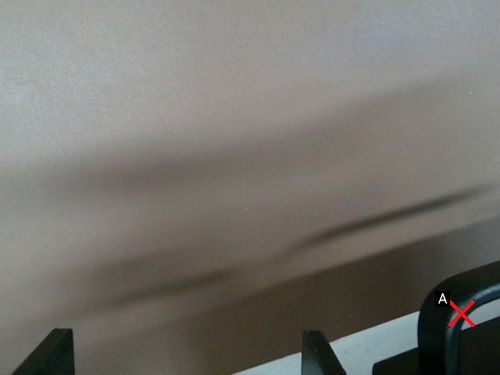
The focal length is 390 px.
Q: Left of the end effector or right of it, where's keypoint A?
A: right
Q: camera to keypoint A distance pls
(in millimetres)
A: 140
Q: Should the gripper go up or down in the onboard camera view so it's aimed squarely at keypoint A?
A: up
